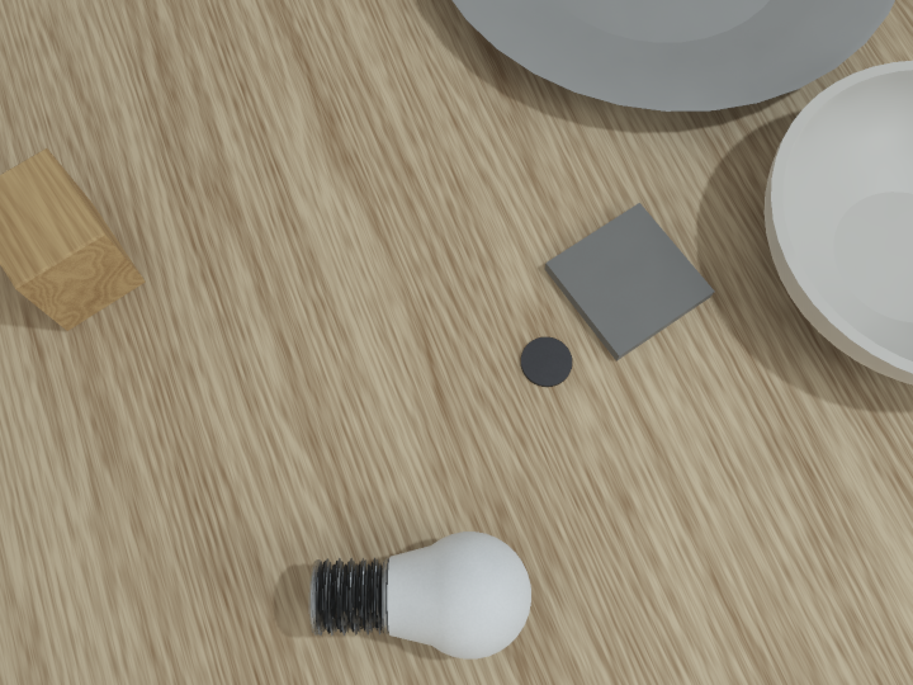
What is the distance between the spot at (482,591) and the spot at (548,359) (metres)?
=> 0.103
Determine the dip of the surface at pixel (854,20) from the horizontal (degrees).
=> 22
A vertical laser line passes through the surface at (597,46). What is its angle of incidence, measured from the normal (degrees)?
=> 20
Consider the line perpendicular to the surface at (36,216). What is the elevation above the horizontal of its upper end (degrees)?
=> 90
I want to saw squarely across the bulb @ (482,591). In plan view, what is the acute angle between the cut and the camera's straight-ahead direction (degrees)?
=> 1
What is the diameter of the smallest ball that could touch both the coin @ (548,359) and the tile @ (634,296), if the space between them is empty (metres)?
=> 0.013
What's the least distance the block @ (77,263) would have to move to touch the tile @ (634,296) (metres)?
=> 0.164
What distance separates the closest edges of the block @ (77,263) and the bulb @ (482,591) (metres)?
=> 0.138
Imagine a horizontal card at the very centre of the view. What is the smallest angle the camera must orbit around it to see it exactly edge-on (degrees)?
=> 71
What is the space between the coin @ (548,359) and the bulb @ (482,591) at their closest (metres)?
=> 0.066
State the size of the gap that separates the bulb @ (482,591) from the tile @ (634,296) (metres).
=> 0.088
